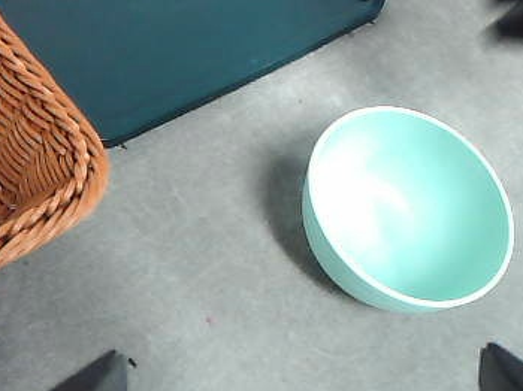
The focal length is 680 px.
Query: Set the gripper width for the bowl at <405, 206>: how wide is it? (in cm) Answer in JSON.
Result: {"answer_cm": 11.9}
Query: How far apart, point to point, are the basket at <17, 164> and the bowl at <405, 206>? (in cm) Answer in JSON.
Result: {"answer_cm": 22.8}
